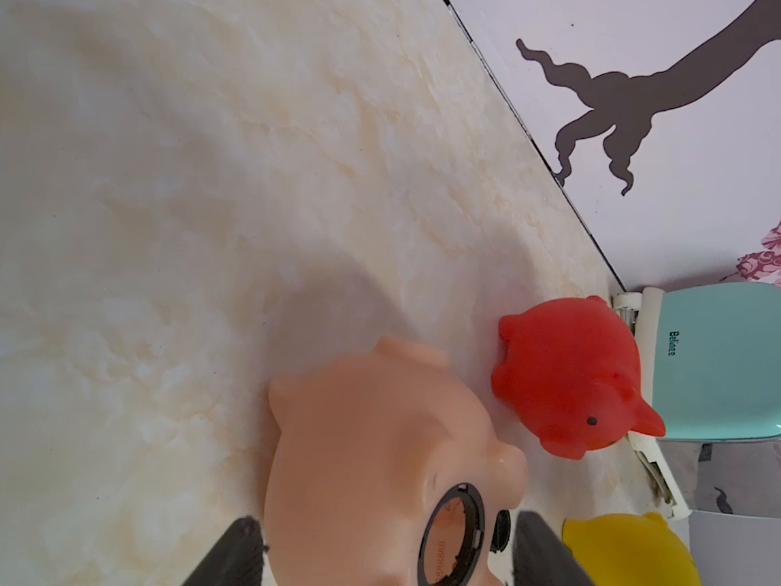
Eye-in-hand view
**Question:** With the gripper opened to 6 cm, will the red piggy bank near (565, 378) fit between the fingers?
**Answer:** Nope.

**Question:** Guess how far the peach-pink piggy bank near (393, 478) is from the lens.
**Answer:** Around 16.0 cm.

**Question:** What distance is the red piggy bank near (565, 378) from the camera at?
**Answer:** Around 33.3 cm.

